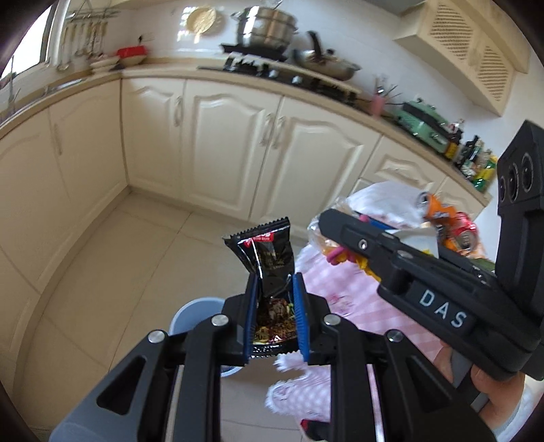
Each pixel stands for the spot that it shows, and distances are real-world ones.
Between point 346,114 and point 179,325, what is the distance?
90.9 centimetres

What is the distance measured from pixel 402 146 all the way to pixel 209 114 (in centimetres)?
80.2

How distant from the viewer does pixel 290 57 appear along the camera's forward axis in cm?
79.5

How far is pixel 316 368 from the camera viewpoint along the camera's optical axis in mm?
379

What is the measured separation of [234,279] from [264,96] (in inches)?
31.54

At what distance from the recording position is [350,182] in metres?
0.858

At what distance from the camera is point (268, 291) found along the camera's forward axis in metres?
0.119

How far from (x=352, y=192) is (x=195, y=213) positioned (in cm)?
86.4

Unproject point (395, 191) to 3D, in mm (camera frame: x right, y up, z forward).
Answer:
(273, 80, 410)

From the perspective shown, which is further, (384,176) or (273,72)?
(384,176)

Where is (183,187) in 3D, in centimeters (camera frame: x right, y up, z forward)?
(-47.9, 21.1, 103.1)

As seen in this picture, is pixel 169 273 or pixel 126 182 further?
pixel 126 182

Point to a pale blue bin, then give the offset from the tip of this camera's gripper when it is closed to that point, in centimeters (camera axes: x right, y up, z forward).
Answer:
(191,311), offset (-25.5, -22.7, 45.0)

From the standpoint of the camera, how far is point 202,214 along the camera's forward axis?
1173 mm

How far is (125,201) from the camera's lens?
1079 millimetres

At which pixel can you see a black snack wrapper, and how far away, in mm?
(267, 258), 132 mm

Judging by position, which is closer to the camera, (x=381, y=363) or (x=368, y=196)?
(x=381, y=363)

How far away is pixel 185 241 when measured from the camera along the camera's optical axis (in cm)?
102.4

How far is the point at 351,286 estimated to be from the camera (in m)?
0.282
